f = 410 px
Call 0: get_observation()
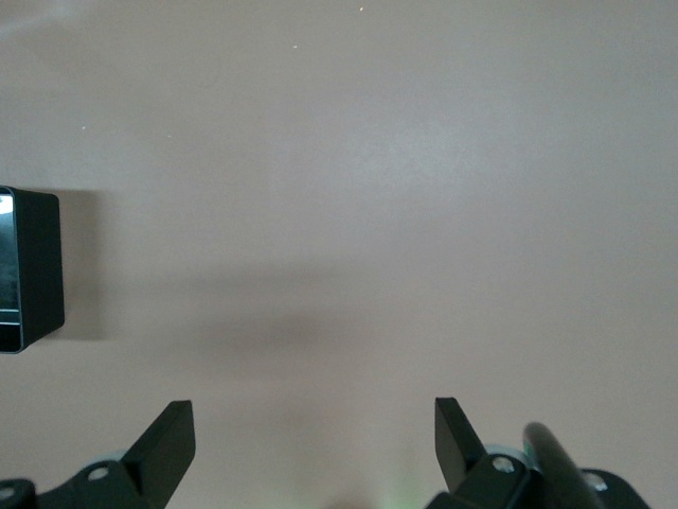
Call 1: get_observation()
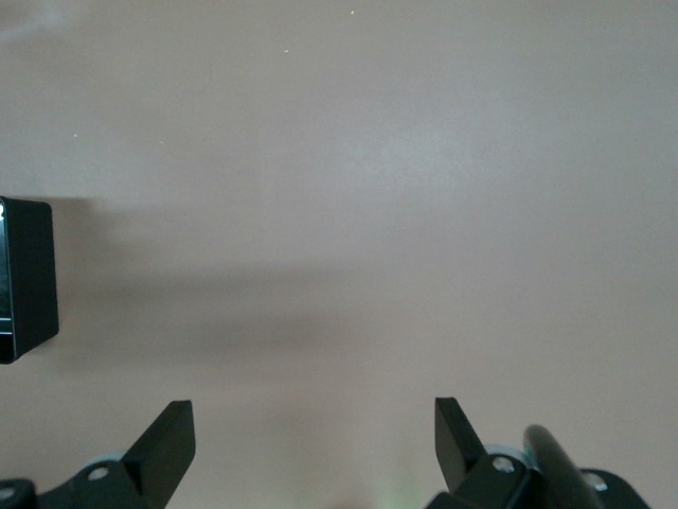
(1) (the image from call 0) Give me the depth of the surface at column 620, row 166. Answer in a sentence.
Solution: Along the camera's viewing axis, the surface at column 620, row 166 is 62.4 centimetres out.
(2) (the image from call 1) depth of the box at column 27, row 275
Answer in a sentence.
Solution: The camera sees the box at column 27, row 275 at a depth of 58.7 centimetres.
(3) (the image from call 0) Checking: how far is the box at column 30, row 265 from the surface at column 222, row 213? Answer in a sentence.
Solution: Between the box at column 30, row 265 and the surface at column 222, row 213, the distance is 27.9 centimetres.
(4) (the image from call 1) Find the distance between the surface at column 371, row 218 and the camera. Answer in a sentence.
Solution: The depth of the surface at column 371, row 218 is 63.9 centimetres.
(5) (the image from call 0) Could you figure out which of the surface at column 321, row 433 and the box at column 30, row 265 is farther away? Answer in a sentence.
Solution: Of the surface at column 321, row 433 and the box at column 30, row 265, the more distant from the viewpoint is the surface at column 321, row 433.
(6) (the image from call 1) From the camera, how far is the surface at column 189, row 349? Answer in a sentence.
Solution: The picture puts the surface at column 189, row 349 at a depth of 67.3 centimetres.
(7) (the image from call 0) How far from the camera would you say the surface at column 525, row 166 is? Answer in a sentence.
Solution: By my estimate, the surface at column 525, row 166 is 62.8 centimetres from the camera.
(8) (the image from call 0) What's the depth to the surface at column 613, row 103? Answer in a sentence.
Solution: The surface at column 613, row 103 is at a depth of 61.2 centimetres.
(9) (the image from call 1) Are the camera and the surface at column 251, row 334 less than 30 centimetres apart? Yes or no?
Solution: no
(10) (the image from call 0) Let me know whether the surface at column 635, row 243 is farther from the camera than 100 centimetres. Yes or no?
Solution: no
